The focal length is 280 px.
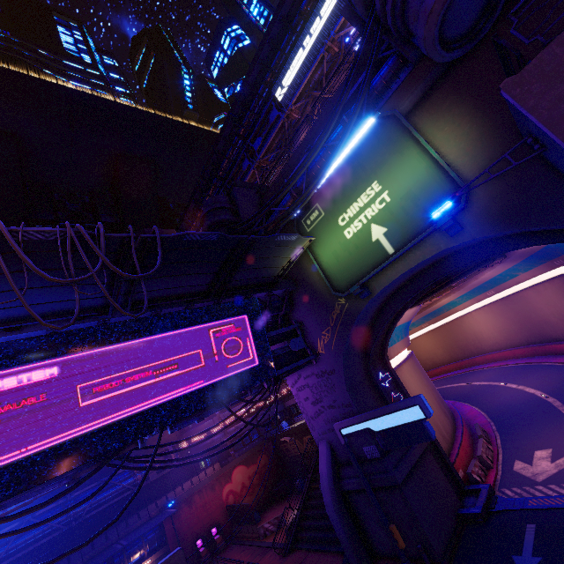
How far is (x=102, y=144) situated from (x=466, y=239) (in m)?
72.4

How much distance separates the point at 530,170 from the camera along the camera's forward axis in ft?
32.4

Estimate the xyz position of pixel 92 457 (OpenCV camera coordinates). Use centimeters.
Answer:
(-622, 576, 923)

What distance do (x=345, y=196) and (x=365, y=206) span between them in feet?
4.12

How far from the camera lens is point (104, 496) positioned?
24141mm

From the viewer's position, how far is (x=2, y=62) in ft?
204

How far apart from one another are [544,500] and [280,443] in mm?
26461

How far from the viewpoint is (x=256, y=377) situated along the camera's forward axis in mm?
14156

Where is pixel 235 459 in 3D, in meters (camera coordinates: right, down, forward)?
(-5.33, 20.46, 32.50)

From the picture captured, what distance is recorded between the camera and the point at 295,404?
39375mm

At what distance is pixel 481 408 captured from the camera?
92.3 feet

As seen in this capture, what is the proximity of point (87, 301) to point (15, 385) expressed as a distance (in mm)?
3090

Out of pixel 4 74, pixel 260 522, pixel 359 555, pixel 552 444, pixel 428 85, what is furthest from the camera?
pixel 4 74

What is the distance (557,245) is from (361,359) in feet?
52.6

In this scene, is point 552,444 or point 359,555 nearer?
point 359,555

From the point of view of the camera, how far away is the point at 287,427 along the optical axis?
37156 mm

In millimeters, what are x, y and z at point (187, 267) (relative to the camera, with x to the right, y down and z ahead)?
(-3808, -585, 11336)

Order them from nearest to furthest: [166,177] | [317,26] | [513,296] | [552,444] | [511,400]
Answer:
[552,444]
[511,400]
[317,26]
[513,296]
[166,177]

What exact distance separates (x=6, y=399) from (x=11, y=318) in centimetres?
243

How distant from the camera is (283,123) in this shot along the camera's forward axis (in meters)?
37.8

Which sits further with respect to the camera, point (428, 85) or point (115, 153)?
point (115, 153)

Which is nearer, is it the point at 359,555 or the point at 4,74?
the point at 359,555

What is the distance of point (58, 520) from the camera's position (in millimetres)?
22031
